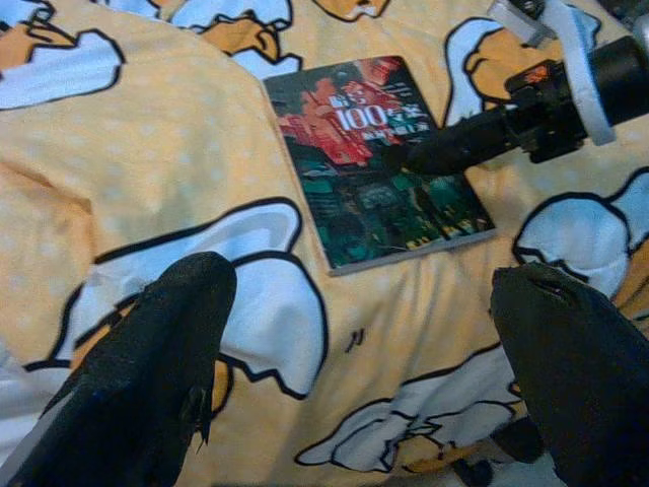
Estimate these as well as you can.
[request] Check whether the distance from the camera to the spot at pixel <314, 315> exceeds 10 cm.
[reply] Yes
[request] Now find how far the spot at pixel <616, 337> is from the spot at pixel <133, 117>. Report lengths in centimetres. Roughly is fine. Just the number.
[reply] 36
[request] Could you figure out which of the spot at pixel <170, 453> and the spot at pixel <133, 117> is farther away?
[reply] spot at pixel <133, 117>
